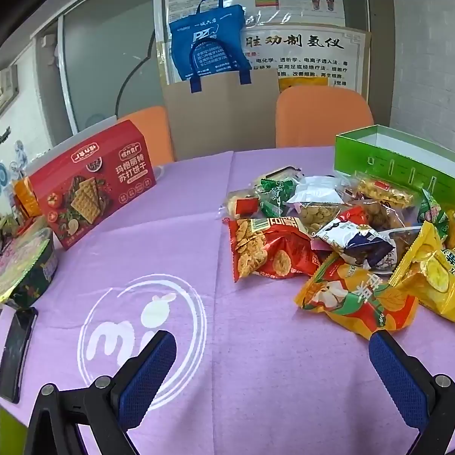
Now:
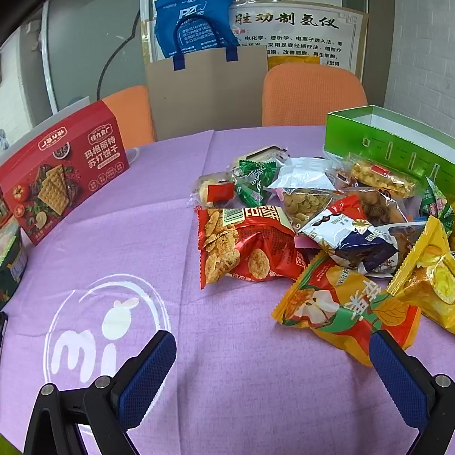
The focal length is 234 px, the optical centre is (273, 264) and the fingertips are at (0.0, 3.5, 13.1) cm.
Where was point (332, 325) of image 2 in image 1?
[343, 308]
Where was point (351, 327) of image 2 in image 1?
[358, 310]
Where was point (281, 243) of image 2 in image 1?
[300, 246]
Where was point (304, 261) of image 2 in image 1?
[319, 260]
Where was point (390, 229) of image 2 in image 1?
[390, 234]
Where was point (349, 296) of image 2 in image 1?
[356, 286]
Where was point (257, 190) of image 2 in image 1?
[278, 205]
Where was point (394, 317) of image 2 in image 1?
[394, 303]
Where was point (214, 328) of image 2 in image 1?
[245, 315]
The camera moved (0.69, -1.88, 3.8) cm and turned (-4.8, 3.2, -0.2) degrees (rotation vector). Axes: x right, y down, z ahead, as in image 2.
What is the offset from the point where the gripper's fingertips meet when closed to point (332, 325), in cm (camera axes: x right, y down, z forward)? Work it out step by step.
In image 1: (343, 308)
Lens distortion: small
With the camera's turn undone = (343, 308) rotated by (4.8, -3.2, 0.2) degrees = (328, 288)
Parallax in y = 288 − 325 = -37 px
Pixels from centre = 288 − 264 = 24 px
Depth = (focal length × move down − pixels from centre × move ahead) ÷ parallax = (234 × (-1.88) − 24 × 3.8) ÷ (-37) = (-439.92 − 91.2) ÷ (-37) = -531.12 ÷ (-37) = 14.4 cm
Right of the camera ≈ 3.9 cm
Down from the camera ≈ 3.9 cm
Offset = (right, down, depth) − fingertips = (3.9, 3.9, 14.4) − (0.0, 3.5, 13.1) = (3.9, 0.4, 1.3) cm
If I closed now, would that point be between the fingertips? maybe
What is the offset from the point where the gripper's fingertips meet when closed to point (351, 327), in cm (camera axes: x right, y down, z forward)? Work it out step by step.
In image 1: (358, 310)
Lens distortion: small
With the camera's turn undone = (358, 310) rotated by (4.8, -3.2, 0.2) degrees = (342, 290)
Parallax in y = 290 − 327 = -37 px
Pixels from centre = 290 − 264 = 26 px
Depth = (focal length × move down − pixels from centre × move ahead) ÷ parallax = (234 × (-1.88) − 26 × 3.8) ÷ (-37) = (-439.92 − 98.8) ÷ (-37) = -538.72 ÷ (-37) = 14.6 cm
Right of the camera ≈ 5.2 cm
Down from the camera ≈ 4.2 cm
Offset = (right, down, depth) − fingertips = (5.2, 4.2, 14.6) − (0.0, 3.5, 13.1) = (5.2, 0.7, 1.5) cm
If I closed now, would that point be between the fingertips? no
